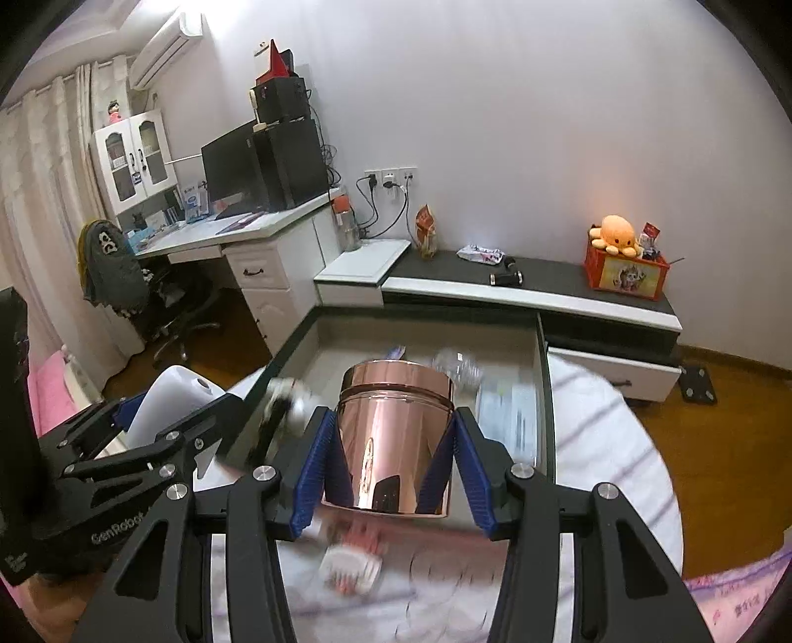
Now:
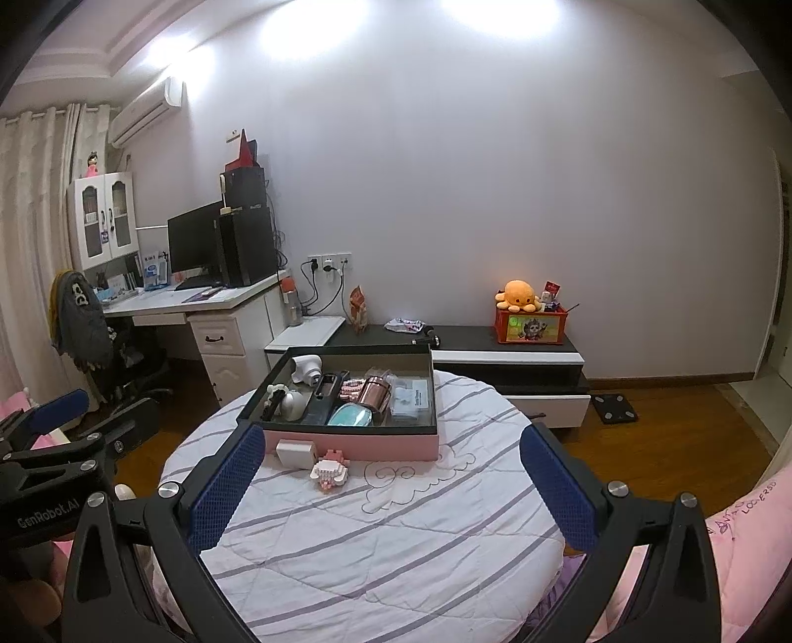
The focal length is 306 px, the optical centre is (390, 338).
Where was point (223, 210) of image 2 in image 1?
[256, 127]
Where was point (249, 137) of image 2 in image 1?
[281, 48]
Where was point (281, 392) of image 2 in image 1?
[285, 401]
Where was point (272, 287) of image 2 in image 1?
[322, 208]
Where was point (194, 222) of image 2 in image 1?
[228, 146]
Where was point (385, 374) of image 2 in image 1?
[468, 363]
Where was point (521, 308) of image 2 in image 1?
[620, 250]
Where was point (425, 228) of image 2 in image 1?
[506, 140]
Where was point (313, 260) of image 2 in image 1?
[371, 175]
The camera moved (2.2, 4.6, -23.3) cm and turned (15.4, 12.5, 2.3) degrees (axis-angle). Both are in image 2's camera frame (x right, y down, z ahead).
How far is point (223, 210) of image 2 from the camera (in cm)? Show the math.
Match in image 1: (256, 127)
Lens distortion: too large to triangulate
Estimated depth ≈ 119.5 cm
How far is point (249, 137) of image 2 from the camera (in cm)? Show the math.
Match in image 1: (281, 48)
Lens distortion: too large to triangulate
Estimated depth ≈ 132.3 cm
